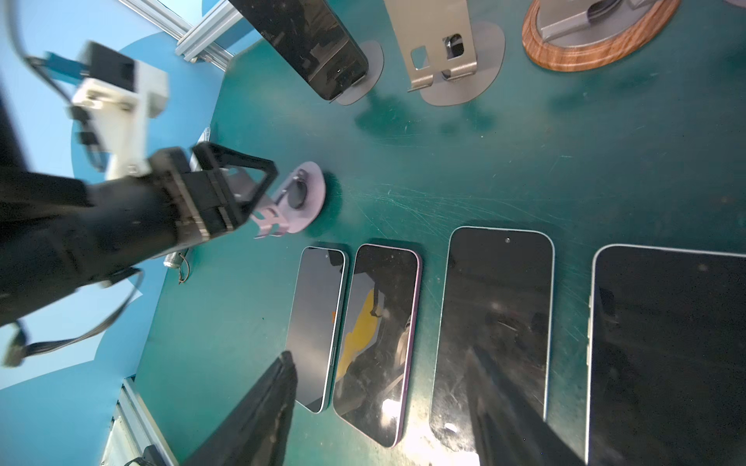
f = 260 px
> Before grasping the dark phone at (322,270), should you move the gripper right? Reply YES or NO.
NO
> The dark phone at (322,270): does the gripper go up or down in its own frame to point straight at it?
down
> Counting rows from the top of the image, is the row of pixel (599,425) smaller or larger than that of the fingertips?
larger
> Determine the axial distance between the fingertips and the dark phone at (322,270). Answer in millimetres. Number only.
174
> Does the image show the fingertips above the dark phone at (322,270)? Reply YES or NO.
NO
